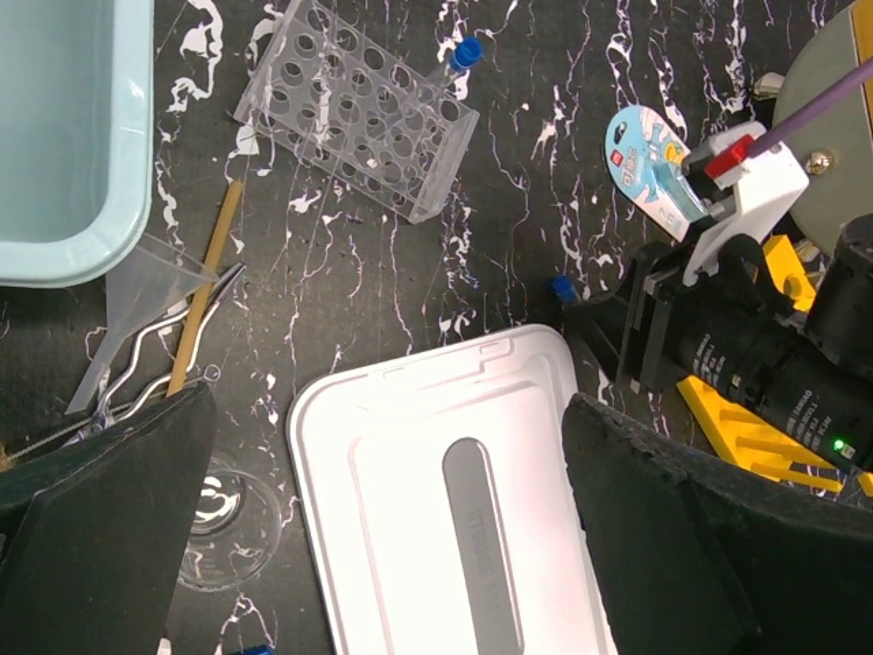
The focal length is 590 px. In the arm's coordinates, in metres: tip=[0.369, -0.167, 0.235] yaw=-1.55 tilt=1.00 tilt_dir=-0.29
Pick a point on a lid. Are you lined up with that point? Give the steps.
Lid: pixel (453, 505)
Going straight down, the gripper lands at: (230, 379)
Error right in the picture ≈ 0.143 m
Error up in the picture ≈ -0.084 m
Picture right, in the arm's axes = (cos(yaw), sin(yaw)) = (cos(-1.55), sin(-1.55)) = (0.021, -1.000)
Picture up, in the arm's axes = (-sin(yaw), cos(yaw)) = (1.000, 0.021)
Move = error right · picture right + error up · picture up = 0.143 · (0.021, -1.000) + (-0.084) · (1.000, 0.021) = (-0.081, -0.145) m
Goal = tip + move = (0.369, -0.167) + (-0.081, -0.145) = (0.288, -0.312) m
Length of the move = √((-0.081)² + (-0.145)²) = 0.166 m
Lined up (within 0.02 m)? 0.166 ≥ 0.02, so no
